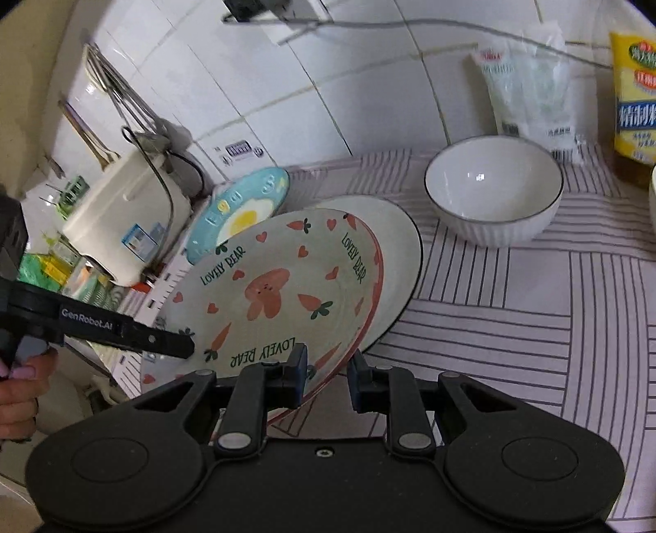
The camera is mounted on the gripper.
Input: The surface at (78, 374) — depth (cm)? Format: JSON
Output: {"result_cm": 142.7}
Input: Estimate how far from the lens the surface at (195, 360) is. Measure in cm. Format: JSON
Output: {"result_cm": 20.8}
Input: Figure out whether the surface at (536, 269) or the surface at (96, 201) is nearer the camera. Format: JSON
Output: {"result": "surface at (536, 269)"}
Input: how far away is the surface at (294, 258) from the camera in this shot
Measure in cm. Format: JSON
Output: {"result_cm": 23.4}
